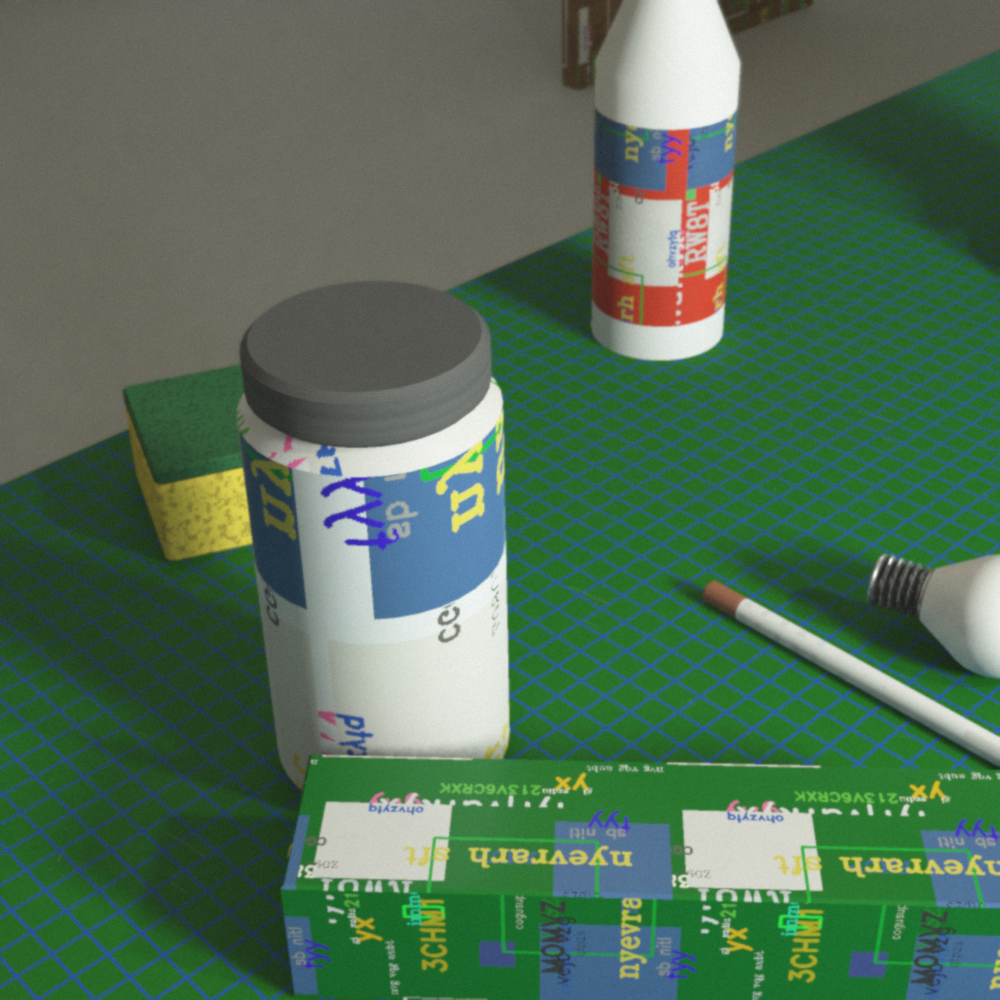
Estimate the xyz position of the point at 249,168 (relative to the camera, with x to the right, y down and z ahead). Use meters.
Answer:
(-0.424, -0.562, 2.776)

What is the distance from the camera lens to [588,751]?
469 millimetres

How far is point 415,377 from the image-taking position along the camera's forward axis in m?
0.38

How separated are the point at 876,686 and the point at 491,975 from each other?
6.17 inches

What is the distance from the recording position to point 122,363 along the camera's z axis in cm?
222.0

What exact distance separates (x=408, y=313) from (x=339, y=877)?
136mm

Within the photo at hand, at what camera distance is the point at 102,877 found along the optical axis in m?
0.43

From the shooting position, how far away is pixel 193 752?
47.2cm

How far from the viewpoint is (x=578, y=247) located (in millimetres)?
747

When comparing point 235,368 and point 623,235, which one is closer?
point 235,368

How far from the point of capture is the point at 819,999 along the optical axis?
389mm

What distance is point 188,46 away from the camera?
3308 millimetres

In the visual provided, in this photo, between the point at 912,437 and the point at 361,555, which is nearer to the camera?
the point at 361,555

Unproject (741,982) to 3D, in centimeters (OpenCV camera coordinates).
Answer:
(5.7, 11.4, 38.7)

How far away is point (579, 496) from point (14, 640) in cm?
19.7

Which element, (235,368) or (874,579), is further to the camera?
(235,368)

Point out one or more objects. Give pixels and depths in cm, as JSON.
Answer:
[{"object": "jar", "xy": [377, 523], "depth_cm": 38.7}]

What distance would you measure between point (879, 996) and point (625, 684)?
13.3 cm
